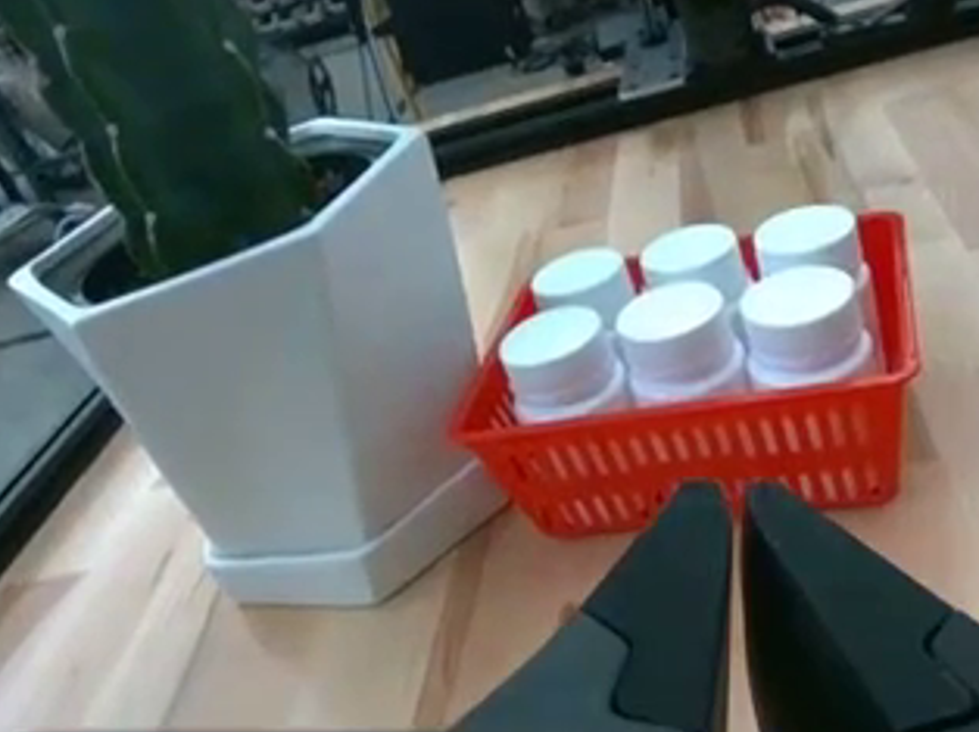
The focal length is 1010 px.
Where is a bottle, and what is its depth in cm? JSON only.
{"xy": [678, 337], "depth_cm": 34.6}
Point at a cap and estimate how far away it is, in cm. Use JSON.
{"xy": [809, 235], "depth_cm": 38.0}
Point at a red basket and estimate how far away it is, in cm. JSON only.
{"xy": [587, 468], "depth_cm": 35.8}
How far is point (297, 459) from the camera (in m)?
0.348
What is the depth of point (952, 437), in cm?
38.2
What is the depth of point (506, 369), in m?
0.368
